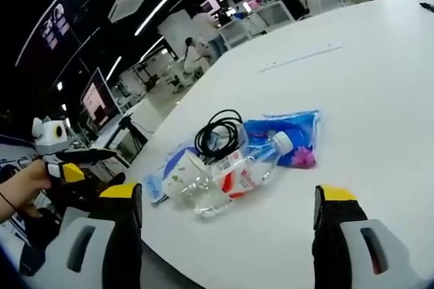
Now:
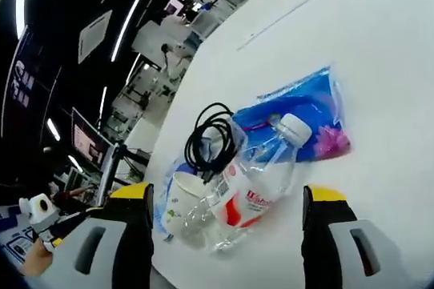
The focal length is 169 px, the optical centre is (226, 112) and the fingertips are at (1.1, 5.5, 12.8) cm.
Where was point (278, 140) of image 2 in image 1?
[270, 146]
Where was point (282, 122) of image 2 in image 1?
[276, 135]
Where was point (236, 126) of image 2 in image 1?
[243, 129]
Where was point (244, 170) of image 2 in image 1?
[244, 157]
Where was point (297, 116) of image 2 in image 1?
[287, 135]
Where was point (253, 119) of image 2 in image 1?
[256, 129]
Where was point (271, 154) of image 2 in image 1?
[261, 154]
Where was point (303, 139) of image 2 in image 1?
[286, 151]
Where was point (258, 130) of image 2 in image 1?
[257, 138]
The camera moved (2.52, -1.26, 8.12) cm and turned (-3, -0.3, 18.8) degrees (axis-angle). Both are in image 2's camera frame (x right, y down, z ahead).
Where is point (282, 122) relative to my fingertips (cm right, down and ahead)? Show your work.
Same point in image 1: (276, 135)
Lens distortion: small
Corrected for the turn = (276, 135) rotated by (3, 0.3, -18.8) degrees = (280, 109)
Shift in y = 109 - 122 = -13 px
Pixels from centre = 109 - 112 = -3 px
Depth = (focal length * move down - pixels from centre * move ahead) / shift = (169 * (-1.26) - (-3) * 8.12) / (-13) = (-212.94 - (-24.36)) / (-13) = -188.58 / (-13) = 14.5 cm
Right of the camera = (x - centre x) * depth / focal length = (282 - 226) * 14.5 / 169 = 4.8 cm
Down from the camera = (y - centre y) * depth / focal length = (122 - 112) * 14.5 / 169 = 0.9 cm
Offset = (right, down, depth) - fingertips = (4.8, 0.9, 14.5) - (1.1, 5.5, 12.8) = (3.7, -4.6, 1.7) cm
Between the fingers? no
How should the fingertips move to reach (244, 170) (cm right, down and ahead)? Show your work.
Same point in image 1: (244, 157)
Lens distortion: small
Corrected for the turn = (244, 157) rotated by (3, 0.3, -18.8) degrees = (257, 140)
Shift in y = 140 - 170 = -30 px
Pixels from centre = 140 - 112 = 28 px
Depth = (focal length * move down - pixels from centre * move ahead) / shift = (169 * (-1.26) - 28 * 8.12) / (-30) = (-212.94 - 227.36) / (-30) = -440.3 / (-30) = 14.7 cm
Right of the camera: about 1.6 cm
Down from the camera: about 5.3 cm
Offset = (right, down, depth) - fingertips = (1.6, 5.3, 14.7) - (1.1, 5.5, 12.8) = (0.5, -0.2, 1.9) cm
Between the fingers? no
